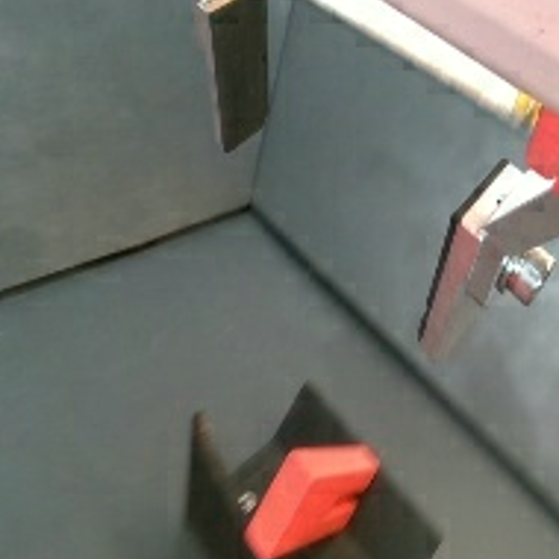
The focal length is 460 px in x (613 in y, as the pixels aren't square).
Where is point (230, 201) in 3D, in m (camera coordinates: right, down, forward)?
(-0.053, -0.064, 0.515)

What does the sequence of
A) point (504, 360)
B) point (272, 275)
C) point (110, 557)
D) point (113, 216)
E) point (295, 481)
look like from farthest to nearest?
1. point (272, 275)
2. point (113, 216)
3. point (504, 360)
4. point (110, 557)
5. point (295, 481)

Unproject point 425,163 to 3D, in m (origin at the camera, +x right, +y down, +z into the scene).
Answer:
(0.146, -0.087, 0.460)

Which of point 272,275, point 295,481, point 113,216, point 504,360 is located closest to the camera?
point 295,481

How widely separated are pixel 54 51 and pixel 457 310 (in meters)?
0.413

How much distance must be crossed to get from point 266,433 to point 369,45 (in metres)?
0.355

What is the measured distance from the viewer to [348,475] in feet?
0.818

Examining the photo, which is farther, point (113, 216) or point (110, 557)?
point (113, 216)

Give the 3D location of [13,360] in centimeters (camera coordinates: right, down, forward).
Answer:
(-19.5, 4.5, 34.2)

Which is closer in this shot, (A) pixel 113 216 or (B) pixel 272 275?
(A) pixel 113 216

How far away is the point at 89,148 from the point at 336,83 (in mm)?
268

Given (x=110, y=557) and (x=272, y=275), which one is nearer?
(x=110, y=557)

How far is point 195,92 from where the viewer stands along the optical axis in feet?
1.625

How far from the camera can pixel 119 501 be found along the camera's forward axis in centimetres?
28.9

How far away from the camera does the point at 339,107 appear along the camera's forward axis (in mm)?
517

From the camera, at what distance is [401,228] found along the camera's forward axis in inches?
17.73

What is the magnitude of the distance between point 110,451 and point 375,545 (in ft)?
0.594

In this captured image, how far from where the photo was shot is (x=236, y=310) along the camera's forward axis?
0.426 meters

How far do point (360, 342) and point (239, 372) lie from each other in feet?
0.398

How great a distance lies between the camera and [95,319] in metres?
0.384

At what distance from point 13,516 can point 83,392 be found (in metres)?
0.080

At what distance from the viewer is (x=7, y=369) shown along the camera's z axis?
1.104 feet

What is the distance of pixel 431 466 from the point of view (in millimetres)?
352
